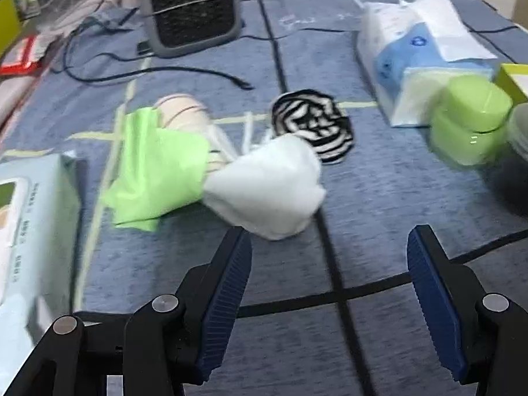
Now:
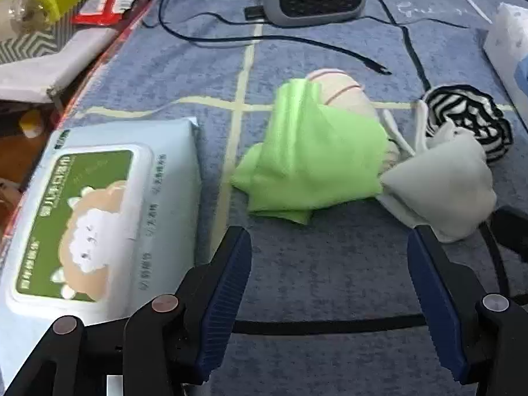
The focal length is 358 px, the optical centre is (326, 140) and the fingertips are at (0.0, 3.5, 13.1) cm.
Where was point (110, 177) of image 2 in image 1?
[0, 203]
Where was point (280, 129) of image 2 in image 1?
[129, 152]
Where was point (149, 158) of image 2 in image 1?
[27, 186]
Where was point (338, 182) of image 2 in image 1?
[169, 193]
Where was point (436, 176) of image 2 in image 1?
[249, 179]
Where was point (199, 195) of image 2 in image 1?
[76, 214]
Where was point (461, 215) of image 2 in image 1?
[283, 213]
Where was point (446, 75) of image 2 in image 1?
[307, 81]
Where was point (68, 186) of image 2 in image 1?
out of view
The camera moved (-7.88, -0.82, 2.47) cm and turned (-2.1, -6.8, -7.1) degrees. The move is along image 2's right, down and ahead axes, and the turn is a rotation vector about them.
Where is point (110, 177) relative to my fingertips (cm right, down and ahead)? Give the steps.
Match in image 1: (0, 203)
Lens distortion: too large to triangulate
Estimated depth ≈ 14.1 cm
Right of the camera ≈ -9.9 cm
Down from the camera ≈ 1.6 cm
Offset = (right, down, depth) − fingertips = (-9.9, 1.6, 14.1) − (0.0, 3.5, 13.1) = (-9.9, -1.9, 1.0) cm
Between the fingers? no
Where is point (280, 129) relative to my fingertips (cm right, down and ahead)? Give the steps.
Match in image 1: (129, 152)
Lens distortion: too large to triangulate
Estimated depth ≈ 20.0 cm
Right of the camera = (x − centre x) × depth ÷ focal length = (280 − 326) × 20.0 ÷ 358 = -2.6 cm
Down from the camera = (y − centre y) × depth ÷ focal length = (129 − 140) × 20.0 ÷ 358 = -0.6 cm
Offset = (right, down, depth) − fingertips = (-2.6, -0.6, 20.0) − (0.0, 3.5, 13.1) = (-2.6, -4.1, 6.9) cm
Between the fingers? no
